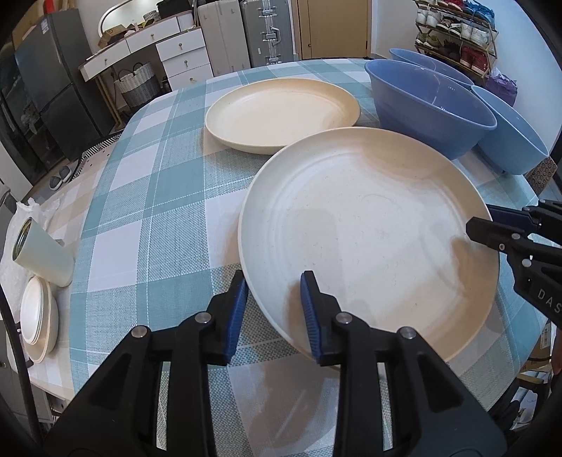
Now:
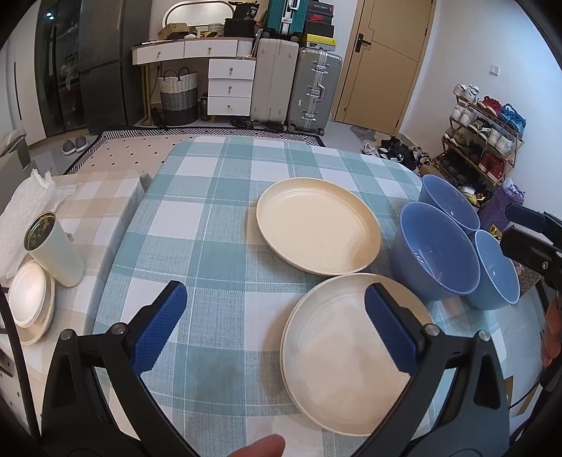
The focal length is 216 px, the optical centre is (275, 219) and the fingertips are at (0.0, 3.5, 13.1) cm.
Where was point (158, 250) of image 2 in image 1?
[118, 199]
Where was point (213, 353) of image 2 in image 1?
[174, 284]
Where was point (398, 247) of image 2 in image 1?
[381, 98]
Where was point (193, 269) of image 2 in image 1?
[150, 200]
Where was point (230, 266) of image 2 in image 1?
[188, 182]
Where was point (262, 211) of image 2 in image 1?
[214, 121]
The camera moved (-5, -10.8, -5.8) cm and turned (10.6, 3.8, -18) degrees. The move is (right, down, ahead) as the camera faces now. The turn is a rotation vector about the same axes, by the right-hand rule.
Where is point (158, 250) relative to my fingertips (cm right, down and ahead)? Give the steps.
In image 1: (118, 199)
Lens distortion: too large to triangulate
Depth by eye ≈ 31.4 cm
Right of the camera ≈ -19.2 cm
Down from the camera ≈ 5.0 cm
From the fingertips = (right, down, depth) − fingertips = (-19.2, 5.0, 31.4) − (0.0, 3.5, 13.1) = (-19.2, 1.5, 18.3) cm
Between the fingers? no
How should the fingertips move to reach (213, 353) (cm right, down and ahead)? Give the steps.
In image 1: (174, 284)
Lens distortion: large, but it has little effect on this depth
Corrected for the turn = (174, 284) rotated by (-10.6, -3.8, 18) degrees = (125, 292)
Disparity in x = 125 − 213 = -88 px
Pixels from centre = 125 − 275 = -150 px
Depth = (focal length × move right − pixels from centre × move ahead) / disparity = (216 × (-5) − (-150) × (-5.8)) / (-88) = (-1080 − 870) / (-88) = -1950 / (-88) = 22.2 cm
Right of the camera ≈ -7.7 cm
Down from the camera ≈ 16.6 cm
From the fingertips = (right, down, depth) − fingertips = (-7.7, 16.6, 22.2) − (0.0, 3.5, 13.1) = (-7.7, 13.1, 9.1) cm
Between the fingers? no
